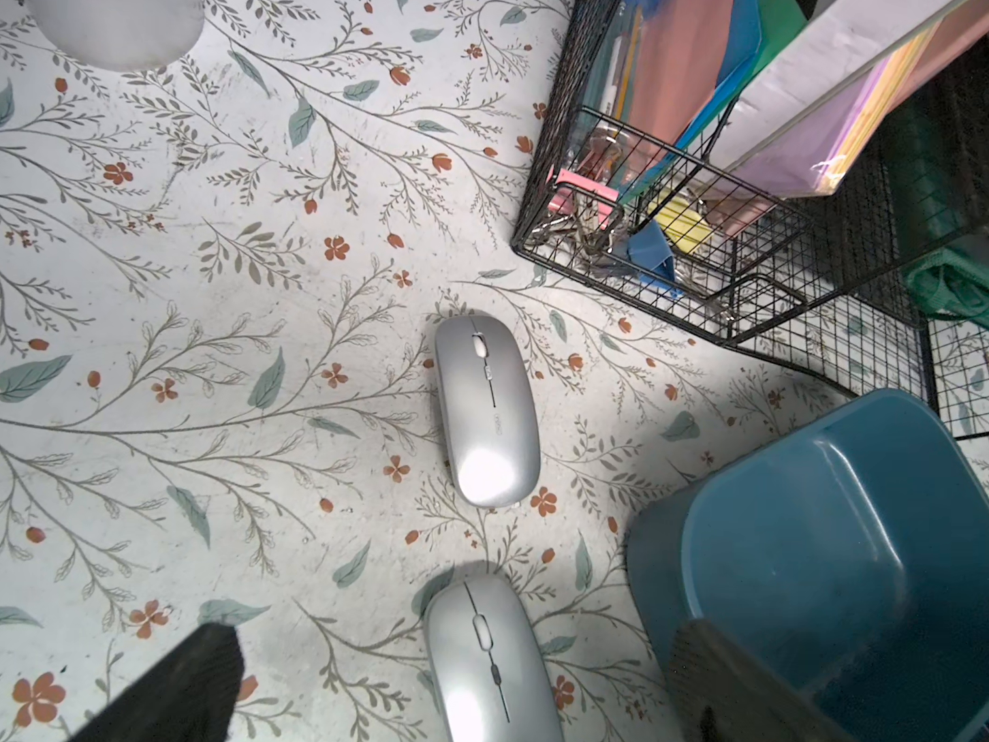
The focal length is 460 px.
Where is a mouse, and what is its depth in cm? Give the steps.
Location: (488, 666)
Endpoints: (439, 706), (547, 676)
Size in the image = sqrt((547 - 439)^2 + (706 - 676)^2) = 112 px
Physical size ≈ 5.6 cm
Depth = focal length * physical size / size in the image = 460 * 5.6 / 112 = 23.0 cm
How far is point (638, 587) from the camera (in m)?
0.266
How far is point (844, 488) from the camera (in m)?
0.346
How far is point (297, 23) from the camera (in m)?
0.332
